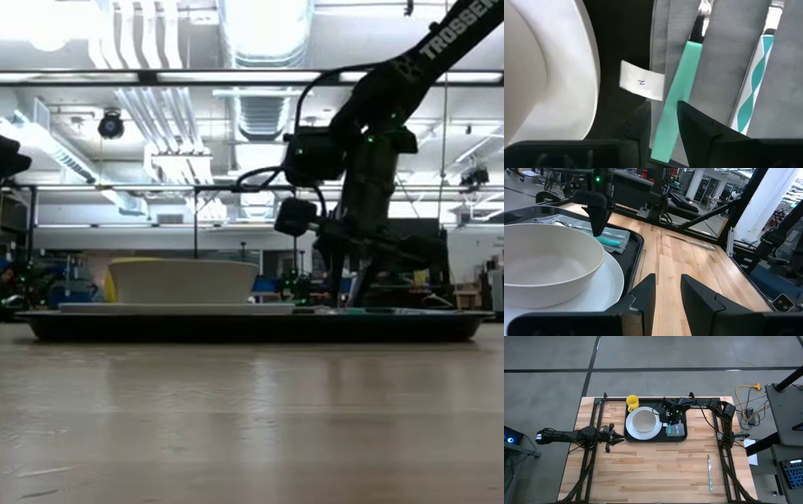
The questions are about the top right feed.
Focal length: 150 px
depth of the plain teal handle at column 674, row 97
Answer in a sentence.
That's 11.5 centimetres.

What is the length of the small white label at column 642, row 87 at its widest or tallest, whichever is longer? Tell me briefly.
About 3.6 centimetres.

